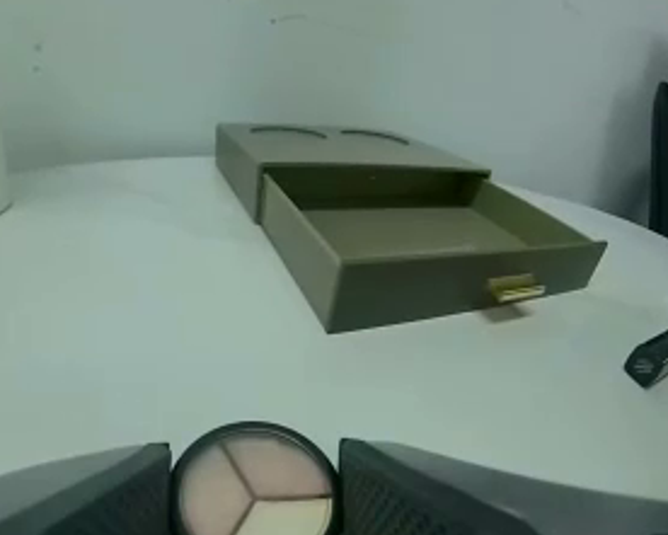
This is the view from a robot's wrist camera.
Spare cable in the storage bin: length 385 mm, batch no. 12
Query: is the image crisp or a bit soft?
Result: a bit soft
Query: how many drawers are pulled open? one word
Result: One
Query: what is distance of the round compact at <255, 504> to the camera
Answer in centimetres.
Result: about 8.2 cm
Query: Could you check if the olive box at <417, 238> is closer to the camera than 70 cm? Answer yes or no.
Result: yes
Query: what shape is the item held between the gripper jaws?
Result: round, like a disc
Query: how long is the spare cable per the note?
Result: 385 mm
